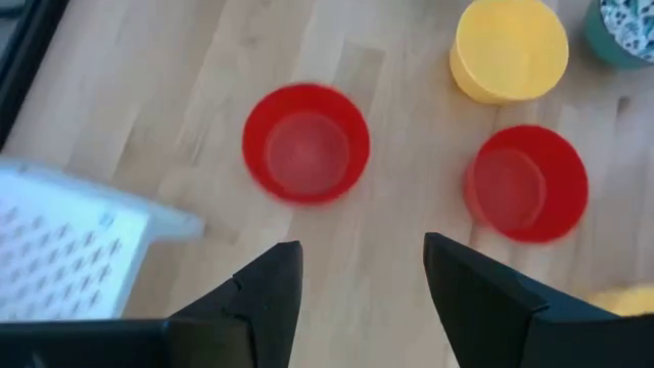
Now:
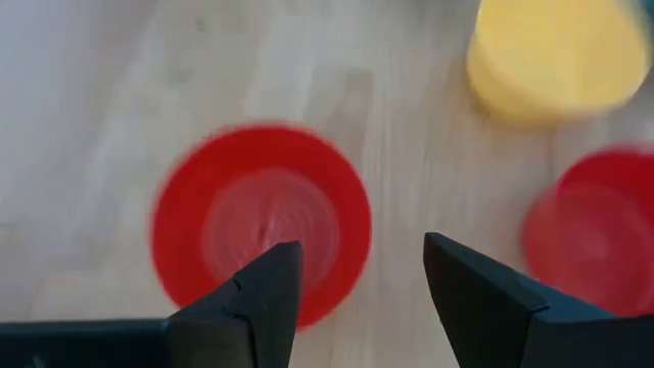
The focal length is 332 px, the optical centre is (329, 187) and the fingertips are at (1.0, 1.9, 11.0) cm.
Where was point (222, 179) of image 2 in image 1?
[280, 115]
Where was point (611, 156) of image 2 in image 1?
[524, 130]
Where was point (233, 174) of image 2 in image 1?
[286, 112]
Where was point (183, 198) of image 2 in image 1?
[257, 124]
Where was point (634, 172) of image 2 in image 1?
[538, 142]
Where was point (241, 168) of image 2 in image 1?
[292, 108]
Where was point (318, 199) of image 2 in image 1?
[338, 133]
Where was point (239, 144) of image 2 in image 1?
[292, 95]
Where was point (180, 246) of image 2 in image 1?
[254, 152]
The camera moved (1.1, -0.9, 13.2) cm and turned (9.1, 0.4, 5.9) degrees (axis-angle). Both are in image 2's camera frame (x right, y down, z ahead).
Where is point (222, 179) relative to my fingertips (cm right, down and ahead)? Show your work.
In image 1: (280, 115)
Lens distortion: small
Corrected for the turn = (280, 115) rotated by (-9.1, -0.4, -5.9) degrees = (274, 174)
Parallax in x = 274 - 222 = 52 px
Pixels from centre = 274 - 329 = -55 px
Depth = (focal length * move right - pixels from centre * move ahead) / parallax = (332 * 1.1 - (-55) * 13.2) / 52 = (365.2 - (-726)) / 52 = 1091.2 / 52 = 21.0 cm
Right of the camera = (x - centre x) * depth / focal length = (222 - 329) * 21.0 / 332 = -6.8 cm
Down from the camera = (y - centre y) * depth / focal length = (179 - 187) * 21.0 / 332 = -0.5 cm
Offset = (right, down, depth) - fingertips = (-6.8, -0.5, 21.0) - (1.0, 1.9, 11.0) = (-7.8, -2.4, 10.0) cm
Between the fingers? no
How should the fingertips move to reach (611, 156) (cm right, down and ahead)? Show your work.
In image 1: (524, 130)
Lens distortion: small
Corrected for the turn = (524, 130) rotated by (-9.1, -0.4, -5.9) degrees = (513, 164)
Parallax in x = 513 - 611 = -98 px
Pixels from centre = 513 - 329 = 184 px
Depth = (focal length * move right - pixels from centre * move ahead) / parallax = (332 * 1.1 - 184 * 13.2) / (-98) = (365.2 - 2428.8) / (-98) = -2063.6 / (-98) = 21.1 cm
Right of the camera: about 18.2 cm
Down from the camera: about -2.0 cm
Offset = (right, down, depth) - fingertips = (18.2, -2.0, 21.1) - (1.0, 1.9, 11.0) = (17.2, -3.9, 10.1) cm
Between the fingers? no
